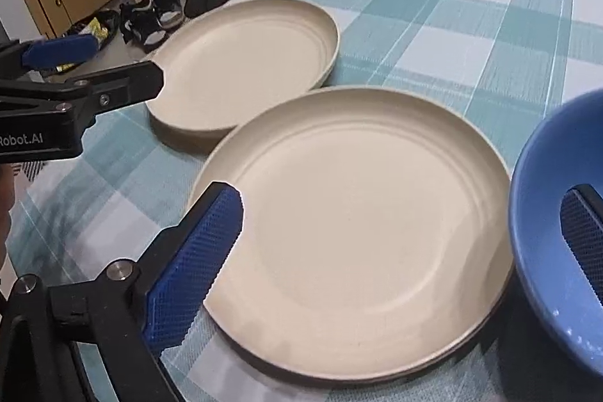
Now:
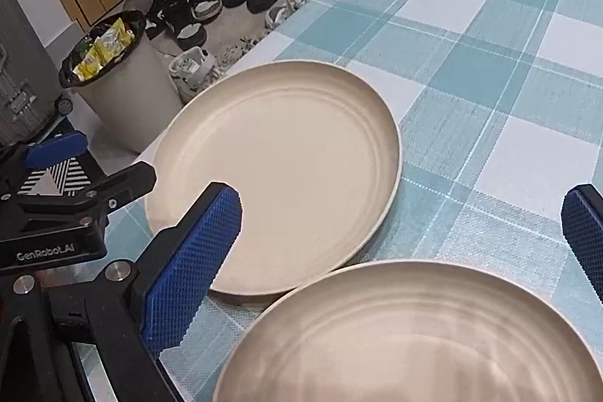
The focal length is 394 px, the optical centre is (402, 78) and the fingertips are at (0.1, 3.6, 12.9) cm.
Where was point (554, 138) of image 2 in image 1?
[459, 37]
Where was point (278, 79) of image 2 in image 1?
[248, 14]
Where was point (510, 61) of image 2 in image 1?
out of view
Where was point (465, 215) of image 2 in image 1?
[388, 81]
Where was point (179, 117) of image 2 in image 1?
[171, 40]
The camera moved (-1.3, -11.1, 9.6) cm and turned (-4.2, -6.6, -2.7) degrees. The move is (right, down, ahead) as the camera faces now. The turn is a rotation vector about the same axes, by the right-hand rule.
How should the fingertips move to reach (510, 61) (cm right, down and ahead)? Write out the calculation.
Same point in image 1: out of view, so can't triangulate
Depth by eye: about 34.4 cm
Right of the camera: about 9.7 cm
Down from the camera: about -1.5 cm
From the fingertips = (right, down, depth) - fingertips = (9.7, -1.5, 34.4) - (0.1, 3.6, 12.9) = (9.6, -5.1, 21.5) cm
Would closing now pinch that exact spot? no
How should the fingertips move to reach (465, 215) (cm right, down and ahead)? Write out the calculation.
Same point in image 1: (388, 81)
Lens distortion: small
With the camera's turn undone = (388, 81) rotated by (4.2, 6.6, 2.7) degrees = (434, 52)
Disparity in y = 52 - 215 = -163 px
Pixels from centre = 52 - 78 = -26 px
Depth = (focal length * move down - pixels from centre * move ahead) / disparity = (394 * (-11.1) - (-26) * 9.6) / (-163) = (-4373.4 - (-249.6)) / (-163) = -4123.8 / (-163) = 25.3 cm
Right of the camera: about 4.2 cm
Down from the camera: about 9.3 cm
From the fingertips = (right, down, depth) - fingertips = (4.2, 9.3, 25.3) - (0.1, 3.6, 12.9) = (4.1, 5.7, 12.4) cm
Would closing now pinch that exact spot? no
